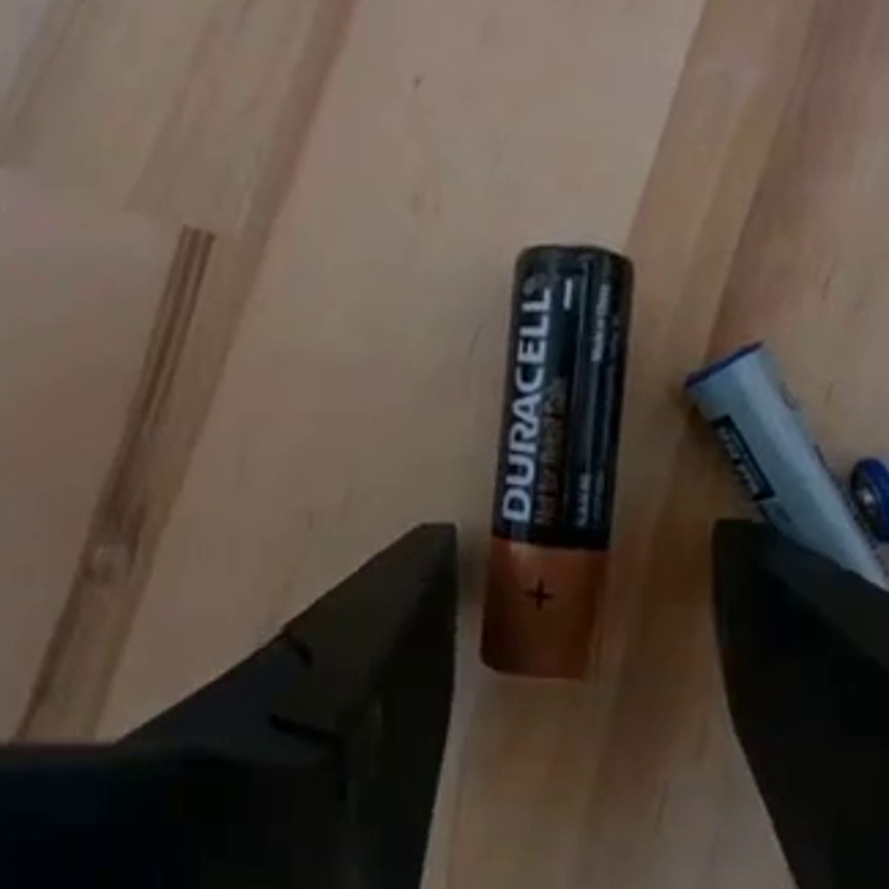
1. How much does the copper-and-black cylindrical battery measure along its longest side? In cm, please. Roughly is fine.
5
